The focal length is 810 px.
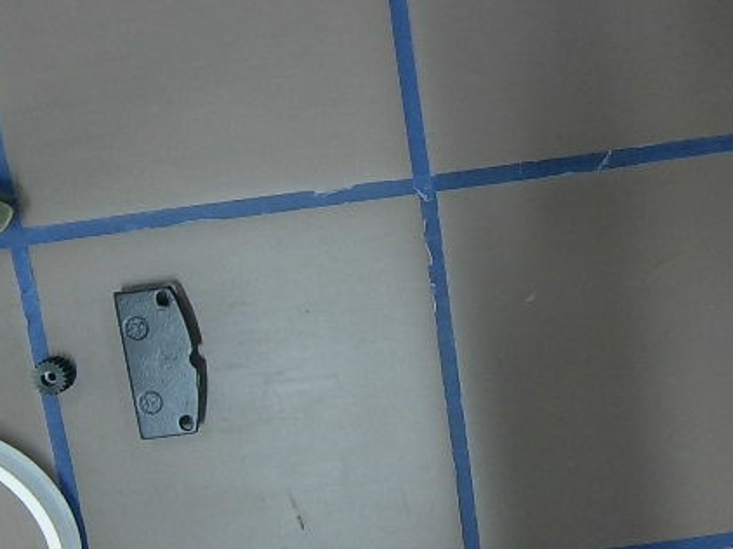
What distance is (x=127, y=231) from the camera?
0.479 metres

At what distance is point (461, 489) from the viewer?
18.98 inches

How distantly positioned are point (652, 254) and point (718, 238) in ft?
0.126

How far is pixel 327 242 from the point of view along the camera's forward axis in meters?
0.469

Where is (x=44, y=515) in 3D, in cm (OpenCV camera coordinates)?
(-18.9, 14.2, 48.4)

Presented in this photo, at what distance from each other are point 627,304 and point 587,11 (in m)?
0.166

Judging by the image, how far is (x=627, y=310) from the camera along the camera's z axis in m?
0.459

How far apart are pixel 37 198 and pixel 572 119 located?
30.9 cm

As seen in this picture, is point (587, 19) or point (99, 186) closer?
point (587, 19)

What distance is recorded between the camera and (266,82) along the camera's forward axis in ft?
1.511

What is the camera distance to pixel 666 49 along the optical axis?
43.8cm

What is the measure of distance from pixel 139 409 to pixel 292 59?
0.722 ft

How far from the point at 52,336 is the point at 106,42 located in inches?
6.79

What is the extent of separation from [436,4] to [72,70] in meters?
0.207

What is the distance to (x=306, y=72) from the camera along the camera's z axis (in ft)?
1.502

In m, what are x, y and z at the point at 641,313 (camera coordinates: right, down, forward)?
(0.160, 0.023, 0.458)

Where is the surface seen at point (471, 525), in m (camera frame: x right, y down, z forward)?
(0.064, 0.154, 0.484)

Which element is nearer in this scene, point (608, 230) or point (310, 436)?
point (608, 230)

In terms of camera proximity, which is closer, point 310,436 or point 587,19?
point 587,19

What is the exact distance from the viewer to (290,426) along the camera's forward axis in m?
0.486

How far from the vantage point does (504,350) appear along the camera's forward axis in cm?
46.8
